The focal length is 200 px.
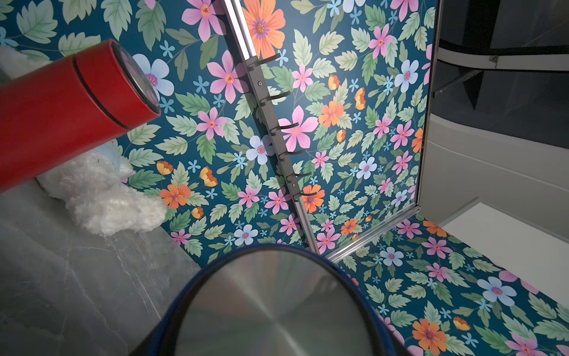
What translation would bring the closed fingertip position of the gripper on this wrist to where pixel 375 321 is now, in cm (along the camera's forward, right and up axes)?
(-3.0, 3.3, 0.7)

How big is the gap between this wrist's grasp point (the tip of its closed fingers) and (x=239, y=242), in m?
0.63

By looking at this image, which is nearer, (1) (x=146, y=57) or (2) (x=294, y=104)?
(1) (x=146, y=57)

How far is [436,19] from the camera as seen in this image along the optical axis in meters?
0.56

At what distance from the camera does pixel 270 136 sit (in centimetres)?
53.6

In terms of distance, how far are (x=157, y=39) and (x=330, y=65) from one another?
39.9cm

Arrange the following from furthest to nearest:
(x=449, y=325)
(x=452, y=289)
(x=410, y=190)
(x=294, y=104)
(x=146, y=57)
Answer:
1. (x=410, y=190)
2. (x=452, y=289)
3. (x=449, y=325)
4. (x=294, y=104)
5. (x=146, y=57)

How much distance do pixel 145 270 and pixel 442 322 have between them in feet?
2.86

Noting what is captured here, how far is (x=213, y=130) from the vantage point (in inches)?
19.86

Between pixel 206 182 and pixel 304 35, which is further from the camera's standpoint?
pixel 206 182

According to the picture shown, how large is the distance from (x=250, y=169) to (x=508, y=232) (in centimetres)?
117.7

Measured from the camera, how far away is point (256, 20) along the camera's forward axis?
42.9cm

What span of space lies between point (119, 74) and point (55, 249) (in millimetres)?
256

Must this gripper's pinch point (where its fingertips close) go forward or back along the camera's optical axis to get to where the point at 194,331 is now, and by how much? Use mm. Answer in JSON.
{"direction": "back", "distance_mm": 38}

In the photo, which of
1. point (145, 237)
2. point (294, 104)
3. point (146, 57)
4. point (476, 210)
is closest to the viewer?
point (146, 57)

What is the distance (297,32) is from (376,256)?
2.736ft

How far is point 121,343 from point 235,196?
0.38 meters

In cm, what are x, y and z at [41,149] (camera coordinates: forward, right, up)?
(16.5, -19.4, 2.3)

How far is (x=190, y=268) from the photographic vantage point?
579mm

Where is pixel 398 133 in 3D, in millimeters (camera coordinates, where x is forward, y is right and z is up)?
(708, 440, 151)

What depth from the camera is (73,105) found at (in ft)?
0.51

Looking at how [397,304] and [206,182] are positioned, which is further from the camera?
[397,304]

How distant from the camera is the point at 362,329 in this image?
0.199 ft

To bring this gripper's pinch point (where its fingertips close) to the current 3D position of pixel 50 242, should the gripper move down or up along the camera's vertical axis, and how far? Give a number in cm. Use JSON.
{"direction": "down", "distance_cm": 2.7}

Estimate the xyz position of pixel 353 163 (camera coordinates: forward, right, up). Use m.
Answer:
(0.697, 0.273, 0.052)

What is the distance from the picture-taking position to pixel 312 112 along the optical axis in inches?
22.21

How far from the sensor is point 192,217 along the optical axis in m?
0.59
